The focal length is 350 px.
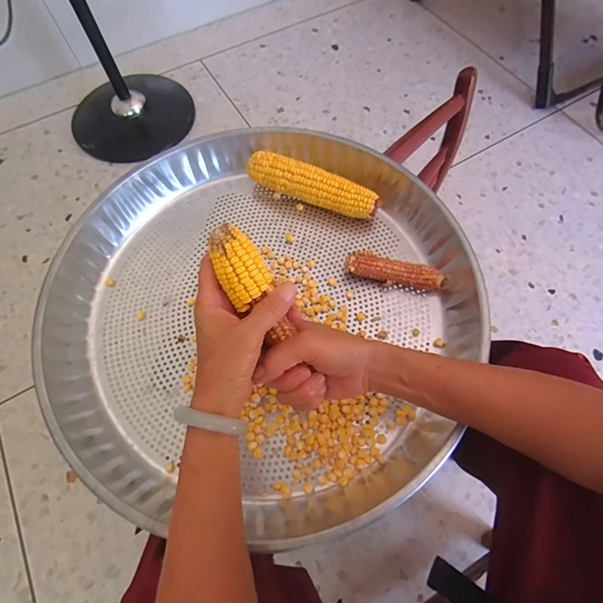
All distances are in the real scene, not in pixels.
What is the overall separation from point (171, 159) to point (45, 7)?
1135mm

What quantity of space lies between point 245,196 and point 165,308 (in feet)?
0.67

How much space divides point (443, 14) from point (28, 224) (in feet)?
5.59

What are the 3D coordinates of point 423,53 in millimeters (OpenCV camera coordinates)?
(459, -930, 1308)

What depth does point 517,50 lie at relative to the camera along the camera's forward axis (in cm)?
127.8

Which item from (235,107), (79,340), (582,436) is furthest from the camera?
(235,107)

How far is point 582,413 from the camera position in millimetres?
270

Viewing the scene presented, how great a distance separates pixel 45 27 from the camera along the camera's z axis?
1131mm

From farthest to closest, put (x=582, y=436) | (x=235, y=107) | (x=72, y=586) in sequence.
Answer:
(x=235, y=107) → (x=72, y=586) → (x=582, y=436)

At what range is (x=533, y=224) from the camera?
0.97m

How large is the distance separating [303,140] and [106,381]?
411mm

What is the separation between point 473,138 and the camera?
1099 millimetres

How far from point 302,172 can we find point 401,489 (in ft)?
1.29

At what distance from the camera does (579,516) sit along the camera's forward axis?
11.95 inches

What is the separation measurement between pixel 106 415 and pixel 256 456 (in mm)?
175

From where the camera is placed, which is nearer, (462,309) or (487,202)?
(462,309)

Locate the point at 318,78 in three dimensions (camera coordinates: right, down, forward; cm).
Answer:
(6.0, -79.6, 124.4)

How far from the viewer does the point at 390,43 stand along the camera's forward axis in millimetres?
1333

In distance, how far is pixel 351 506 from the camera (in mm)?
330

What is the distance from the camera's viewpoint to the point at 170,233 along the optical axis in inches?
19.71

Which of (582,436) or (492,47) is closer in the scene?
(582,436)

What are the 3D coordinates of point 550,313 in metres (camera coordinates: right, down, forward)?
(0.618, 0.029, 0.863)

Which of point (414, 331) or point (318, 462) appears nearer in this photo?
point (318, 462)
